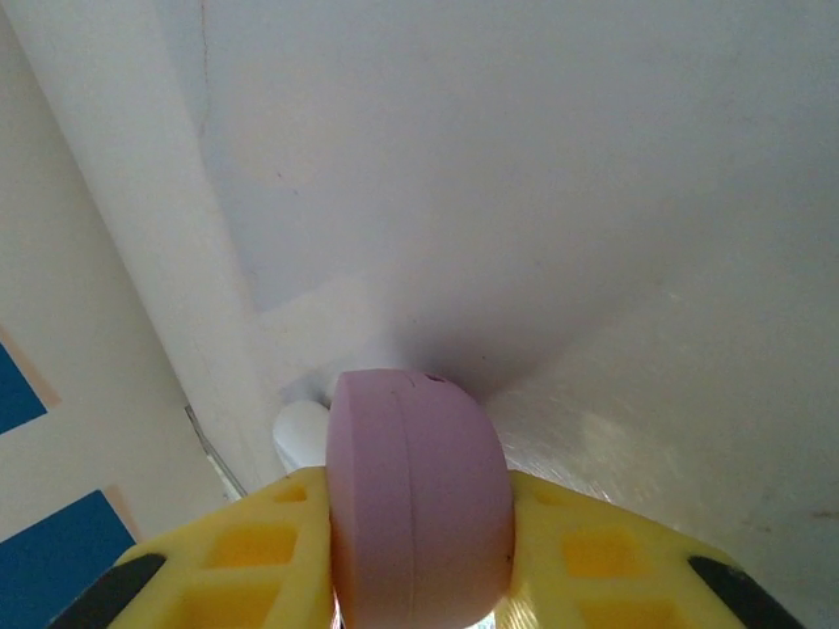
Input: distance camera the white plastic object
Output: 17.1 cm
